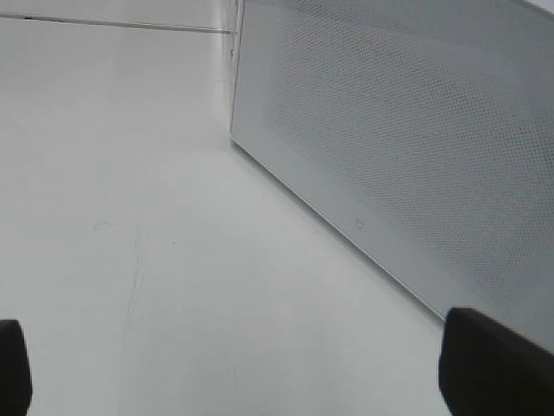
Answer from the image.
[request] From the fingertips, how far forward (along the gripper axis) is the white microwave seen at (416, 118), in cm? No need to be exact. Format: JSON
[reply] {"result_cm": 26}
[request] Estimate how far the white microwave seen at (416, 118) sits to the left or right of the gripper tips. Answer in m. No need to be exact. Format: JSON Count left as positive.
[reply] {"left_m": -0.13}
